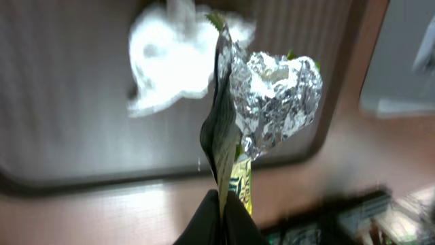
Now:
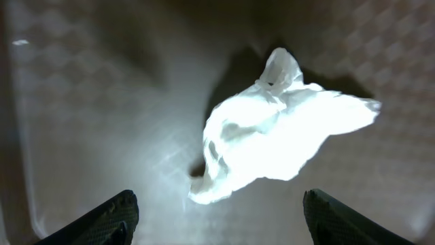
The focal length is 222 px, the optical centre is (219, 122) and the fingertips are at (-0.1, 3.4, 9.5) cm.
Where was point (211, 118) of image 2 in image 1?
[132, 42]
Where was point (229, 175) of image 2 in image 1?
[155, 89]
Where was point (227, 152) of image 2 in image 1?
[148, 67]
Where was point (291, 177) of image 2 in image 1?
[203, 94]
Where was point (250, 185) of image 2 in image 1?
[175, 104]
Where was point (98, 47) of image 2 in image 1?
out of view
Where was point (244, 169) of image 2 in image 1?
[166, 84]
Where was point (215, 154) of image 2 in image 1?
[141, 72]
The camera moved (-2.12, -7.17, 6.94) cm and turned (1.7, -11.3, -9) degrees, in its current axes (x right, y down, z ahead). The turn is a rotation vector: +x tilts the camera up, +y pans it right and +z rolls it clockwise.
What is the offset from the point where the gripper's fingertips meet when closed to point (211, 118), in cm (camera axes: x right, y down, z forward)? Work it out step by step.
Same point in image 1: (132, 42)
Lens distortion: small
With the camera's turn undone = (132, 42) rotated by (-1.7, 11.3, 9) degrees = (192, 45)
Shift in y = 45 − 118 = -73 px
Pixels from centre = 45 − 122 = -77 px
Depth = (focal length × move down − pixels from centre × move ahead) / shift = (222 × (-7.17) − (-77) × 6.94) / (-73) = (-1591.74 − (-534.38)) / (-73) = -1057.36 / (-73) = 14.5 cm
Right of the camera = (x − centre x) × depth / focal length = (211 − 219) × 14.5 / 222 = -0.5 cm
Down from the camera = (y − centre y) × depth / focal length = (118 − 122) × 14.5 / 222 = -0.3 cm
From the fingertips = (right, down, depth) − fingertips = (-0.5, -0.3, 14.5) − (-0.1, 3.4, 9.5) = (-0.4, -3.7, 5.0) cm
Between the fingers? no
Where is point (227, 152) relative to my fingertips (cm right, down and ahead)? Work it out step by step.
Same point in image 1: (148, 67)
Lens distortion: small
With the camera's turn undone = (148, 67) rotated by (-1.7, 11.3, 9) degrees = (203, 69)
Shift in y = 69 − 152 = -83 px
Pixels from centre = 69 − 122 = -53 px
Depth = (focal length × move down − pixels from centre × move ahead) / shift = (222 × (-7.17) − (-53) × 6.94) / (-83) = (-1591.74 − (-367.82)) / (-83) = -1223.92 / (-83) = 14.7 cm
Right of the camera = (x − centre x) × depth / focal length = (227 − 219) × 14.7 / 222 = 0.5 cm
Down from the camera = (y − centre y) × depth / focal length = (152 − 122) × 14.7 / 222 = 2.0 cm
From the fingertips = (right, down, depth) − fingertips = (0.5, 2.0, 14.7) − (-0.1, 3.4, 9.5) = (0.6, -1.4, 5.2) cm
Between the fingers? no
